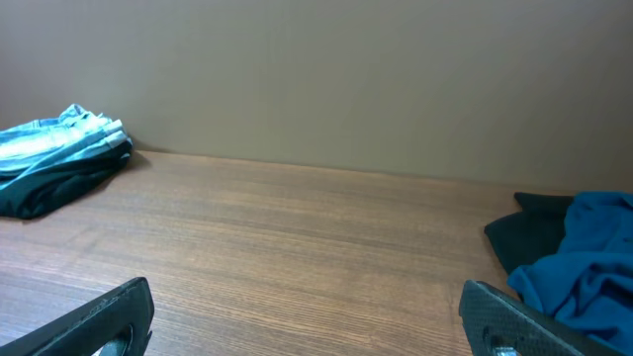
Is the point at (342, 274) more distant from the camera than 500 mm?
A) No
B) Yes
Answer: A)
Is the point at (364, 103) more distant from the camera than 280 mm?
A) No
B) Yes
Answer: B)
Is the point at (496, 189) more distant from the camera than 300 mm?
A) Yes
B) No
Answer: A)
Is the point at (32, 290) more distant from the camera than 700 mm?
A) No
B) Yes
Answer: A)
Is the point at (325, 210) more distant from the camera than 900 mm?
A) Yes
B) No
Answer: B)
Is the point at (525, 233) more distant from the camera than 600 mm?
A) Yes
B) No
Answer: B)
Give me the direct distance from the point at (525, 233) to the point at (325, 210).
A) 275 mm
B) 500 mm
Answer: A)
